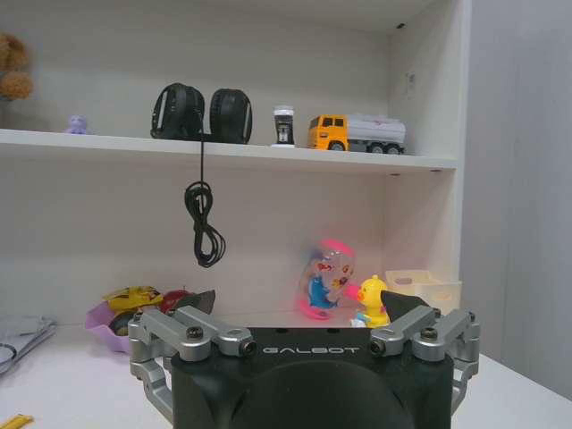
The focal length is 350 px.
Which of these is closer to the viewer: the surface at (x=534, y=337) or the surface at (x=105, y=50)?

The surface at (x=105, y=50)

Between the surface at (x=501, y=256) and the surface at (x=382, y=14), which is at greater depth?

The surface at (x=501, y=256)

Estimate the camera's range to the surface at (x=46, y=196). Use inches.

26.6 in

Say the depth of the yellow truck at pixel (x=357, y=133). Use inches.

27.4 in

